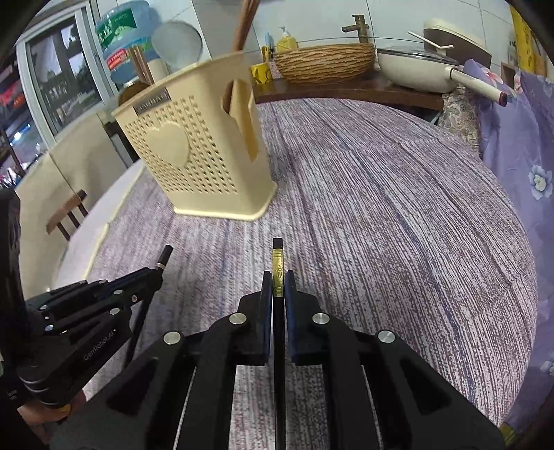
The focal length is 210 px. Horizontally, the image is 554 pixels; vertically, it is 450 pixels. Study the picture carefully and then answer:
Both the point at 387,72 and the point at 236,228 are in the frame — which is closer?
the point at 236,228

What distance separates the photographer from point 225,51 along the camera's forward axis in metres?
0.665

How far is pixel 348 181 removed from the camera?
22.5cm

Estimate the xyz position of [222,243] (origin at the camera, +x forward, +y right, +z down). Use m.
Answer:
(0.202, -0.053, 0.020)

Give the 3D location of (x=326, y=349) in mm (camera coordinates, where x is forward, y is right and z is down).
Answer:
(65, 17, 45)

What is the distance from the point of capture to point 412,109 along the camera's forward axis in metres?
0.479

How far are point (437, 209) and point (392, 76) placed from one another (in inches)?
21.50

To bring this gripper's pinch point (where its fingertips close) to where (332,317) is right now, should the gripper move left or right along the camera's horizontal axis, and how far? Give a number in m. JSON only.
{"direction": "right", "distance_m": 0.021}

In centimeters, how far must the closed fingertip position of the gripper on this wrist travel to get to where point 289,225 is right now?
7.8

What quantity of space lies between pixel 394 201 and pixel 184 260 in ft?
0.718

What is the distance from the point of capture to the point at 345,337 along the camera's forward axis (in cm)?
6.7

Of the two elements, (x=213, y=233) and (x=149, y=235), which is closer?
(x=213, y=233)

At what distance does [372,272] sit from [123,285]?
0.186 metres

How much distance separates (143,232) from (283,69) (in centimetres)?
67.9

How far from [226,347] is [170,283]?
0.488ft

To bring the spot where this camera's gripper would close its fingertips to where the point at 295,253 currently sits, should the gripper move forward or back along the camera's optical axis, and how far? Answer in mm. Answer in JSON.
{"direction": "forward", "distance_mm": 47}

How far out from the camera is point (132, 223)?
274mm

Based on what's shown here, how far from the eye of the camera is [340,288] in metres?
0.146

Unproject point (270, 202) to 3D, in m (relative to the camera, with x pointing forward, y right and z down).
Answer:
(0.226, -0.008, -0.022)

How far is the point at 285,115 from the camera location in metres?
0.418

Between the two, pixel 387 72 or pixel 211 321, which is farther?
pixel 387 72

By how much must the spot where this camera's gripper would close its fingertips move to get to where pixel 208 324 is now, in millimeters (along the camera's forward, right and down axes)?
(17, -54, 41)

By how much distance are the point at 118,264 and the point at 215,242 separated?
0.494 ft

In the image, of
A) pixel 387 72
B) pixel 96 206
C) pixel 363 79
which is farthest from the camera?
pixel 363 79

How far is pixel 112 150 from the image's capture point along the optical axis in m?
0.750

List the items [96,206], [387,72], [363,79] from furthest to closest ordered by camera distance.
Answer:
[363,79]
[387,72]
[96,206]

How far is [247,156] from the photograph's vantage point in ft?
0.583
